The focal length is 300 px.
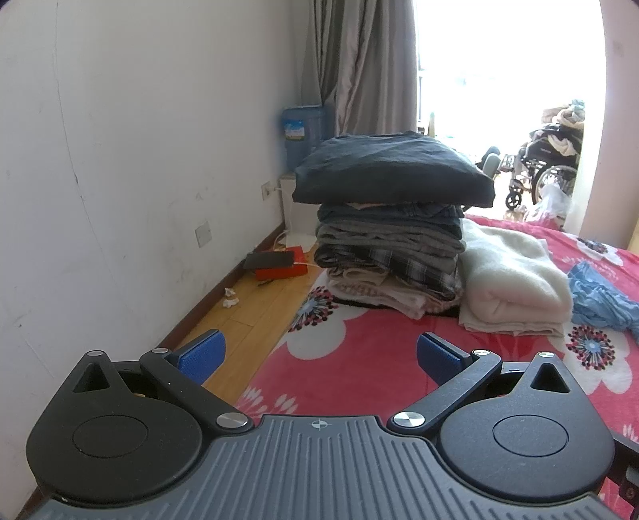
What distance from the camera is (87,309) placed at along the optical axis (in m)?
0.83

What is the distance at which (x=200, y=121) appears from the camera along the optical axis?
1.17 m

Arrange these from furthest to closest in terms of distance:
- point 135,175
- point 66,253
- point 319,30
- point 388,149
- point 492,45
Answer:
point 492,45, point 319,30, point 135,175, point 66,253, point 388,149

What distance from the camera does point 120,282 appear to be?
0.98 meters

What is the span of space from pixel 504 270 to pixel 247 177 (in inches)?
55.97

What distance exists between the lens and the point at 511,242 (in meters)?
0.72

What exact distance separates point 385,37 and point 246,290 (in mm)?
1770

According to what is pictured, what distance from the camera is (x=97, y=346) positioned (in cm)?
89.5

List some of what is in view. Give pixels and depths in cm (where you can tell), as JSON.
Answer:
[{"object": "crumpled light blue garment", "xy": [603, 296]}, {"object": "red box", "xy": [282, 273], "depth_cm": 171.2}, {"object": "white wall", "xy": [140, 160], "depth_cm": 94.1}, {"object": "red flowered bedspread", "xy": [372, 360], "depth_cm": 57.5}, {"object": "blue water bottle", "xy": [302, 134]}, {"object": "folded cream blanket", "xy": [513, 280], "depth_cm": 54.7}]

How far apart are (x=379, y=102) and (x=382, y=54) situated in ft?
1.07

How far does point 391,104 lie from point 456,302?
1.49 m

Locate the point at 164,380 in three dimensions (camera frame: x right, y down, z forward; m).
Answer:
(-0.044, 0.033, 0.071)

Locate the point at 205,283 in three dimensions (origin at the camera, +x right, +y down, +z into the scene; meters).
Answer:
(-0.607, 0.108, 1.502)

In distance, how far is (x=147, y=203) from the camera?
3.389 ft

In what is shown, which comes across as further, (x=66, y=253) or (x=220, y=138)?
(x=220, y=138)

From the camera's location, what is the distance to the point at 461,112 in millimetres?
2544

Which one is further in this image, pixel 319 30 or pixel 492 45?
pixel 492 45

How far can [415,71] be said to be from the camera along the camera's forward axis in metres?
1.47
